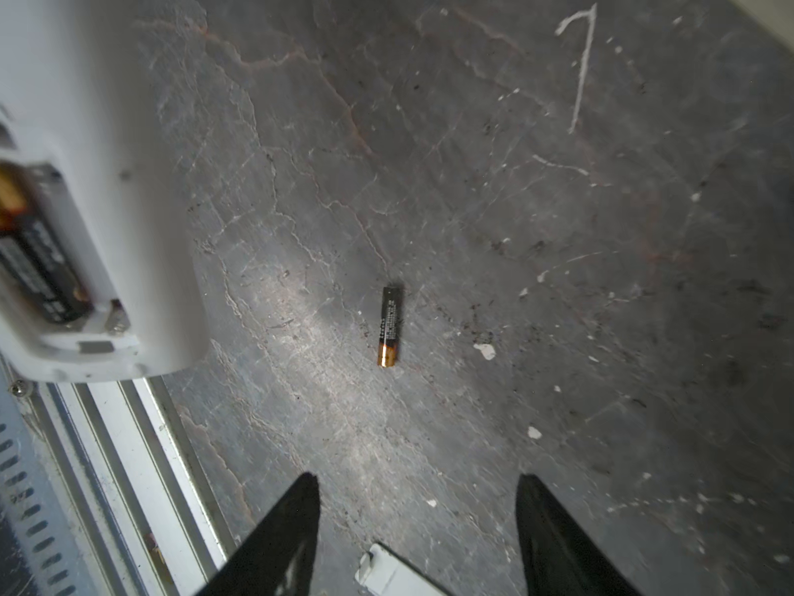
<question>Can you tell me which way the gripper should slide sideways to avoid the batteries?</question>
<answer>right</answer>
<question>Vertically in the frame, which direction is the small white battery cover located at (391,575) from the batteries: down or up?</question>
<answer>down</answer>
<question>Would the gripper's fingertips be past the small white battery cover located at (391,575) after a 0.03 metres push forward? True or false?</question>
<answer>False.</answer>
<question>Does the small white battery cover located at (391,575) show up to the left of the hand in the frame? True or false?</question>
<answer>True.</answer>
